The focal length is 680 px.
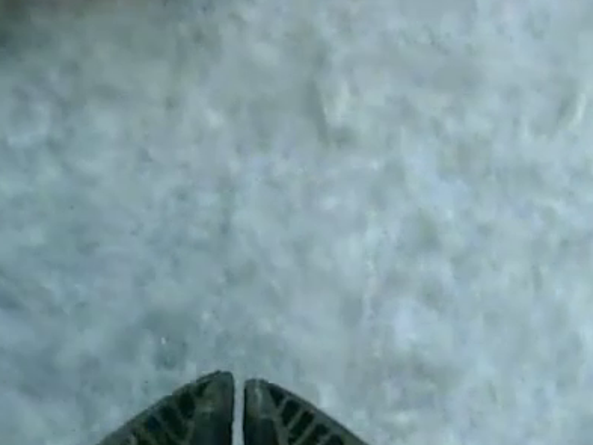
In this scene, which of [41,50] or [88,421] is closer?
[88,421]

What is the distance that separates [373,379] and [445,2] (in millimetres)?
88

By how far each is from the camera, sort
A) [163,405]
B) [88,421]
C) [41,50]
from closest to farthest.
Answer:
[163,405] → [88,421] → [41,50]

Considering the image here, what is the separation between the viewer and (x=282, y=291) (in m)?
0.144

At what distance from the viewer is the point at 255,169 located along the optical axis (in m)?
0.151

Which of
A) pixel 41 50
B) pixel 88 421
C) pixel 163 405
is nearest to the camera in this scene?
pixel 163 405

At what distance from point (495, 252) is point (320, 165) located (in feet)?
0.139

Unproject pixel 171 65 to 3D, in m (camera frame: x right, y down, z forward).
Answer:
(-0.028, -0.036, 0.157)

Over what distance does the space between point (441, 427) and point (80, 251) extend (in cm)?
8.4

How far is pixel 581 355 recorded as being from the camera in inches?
5.58

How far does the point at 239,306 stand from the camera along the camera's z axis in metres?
0.143

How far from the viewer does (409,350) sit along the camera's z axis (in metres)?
0.141

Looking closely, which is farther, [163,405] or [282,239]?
[282,239]

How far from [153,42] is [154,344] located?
69 millimetres

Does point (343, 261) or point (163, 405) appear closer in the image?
point (163, 405)

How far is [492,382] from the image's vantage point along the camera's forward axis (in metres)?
0.140

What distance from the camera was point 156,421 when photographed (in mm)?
110

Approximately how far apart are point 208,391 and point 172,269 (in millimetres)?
36

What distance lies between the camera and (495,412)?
139mm

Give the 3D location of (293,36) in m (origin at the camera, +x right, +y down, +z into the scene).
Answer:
(-0.001, -0.042, 0.159)

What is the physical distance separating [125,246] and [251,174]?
3.1cm

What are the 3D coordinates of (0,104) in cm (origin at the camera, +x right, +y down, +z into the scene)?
(-6.6, -2.6, 15.4)

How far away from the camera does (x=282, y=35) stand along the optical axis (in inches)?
6.26
